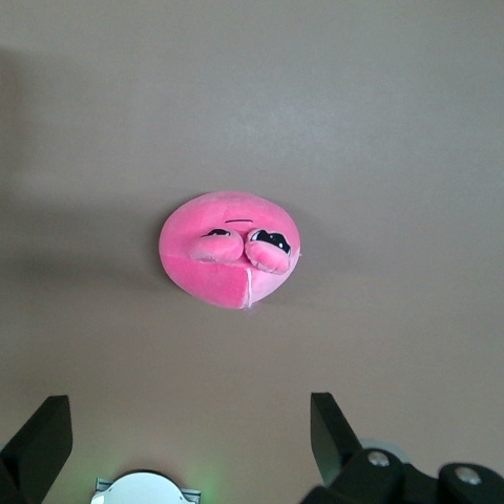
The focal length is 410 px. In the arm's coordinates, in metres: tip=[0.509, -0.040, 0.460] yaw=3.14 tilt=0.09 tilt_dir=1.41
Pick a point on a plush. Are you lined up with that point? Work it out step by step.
Plush: pixel (228, 244)
Going straight down, the gripper lands at: (208, 256)
Offset right in the image ≈ 0.021 m
Offset up in the image ≈ 0.013 m
Image right, in the arm's axes = (cos(yaw), sin(yaw)) = (cos(3.14), sin(3.14)) = (-1.000, 0.002)
Image up, in the arm's axes = (-sin(yaw), cos(yaw)) = (-0.002, -1.000)
Move = offset right × image right + offset up × image up = 0.021 × (-1.000, 0.002) + 0.013 × (-0.002, -1.000) = (-0.021, -0.013) m
Goal = tip + move = (0.509, -0.040) + (-0.021, -0.013) = (0.488, -0.053) m
Distance to move = √((-0.021)² + (-0.013)²) = 0.025 m
Lined up (within 0.02 m)? 0.025 ≥ 0.02, so no
